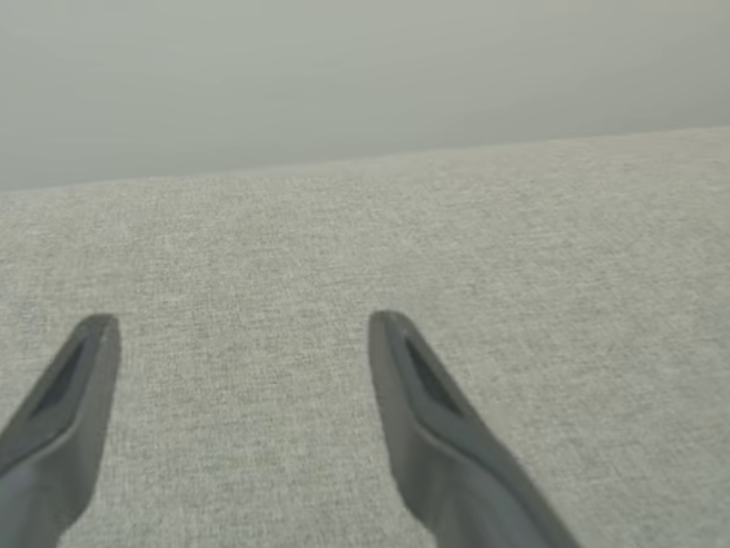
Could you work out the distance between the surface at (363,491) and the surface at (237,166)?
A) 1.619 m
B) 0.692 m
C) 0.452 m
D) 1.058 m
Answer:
C) 0.452 m
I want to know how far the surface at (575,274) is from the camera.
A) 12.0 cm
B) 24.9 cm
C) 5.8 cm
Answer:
B) 24.9 cm
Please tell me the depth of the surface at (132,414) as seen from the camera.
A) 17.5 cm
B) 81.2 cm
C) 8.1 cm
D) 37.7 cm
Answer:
A) 17.5 cm
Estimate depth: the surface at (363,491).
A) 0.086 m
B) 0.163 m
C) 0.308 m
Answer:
B) 0.163 m
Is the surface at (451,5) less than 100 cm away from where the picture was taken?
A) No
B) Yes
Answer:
B) Yes
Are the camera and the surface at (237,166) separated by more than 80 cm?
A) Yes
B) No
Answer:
B) No
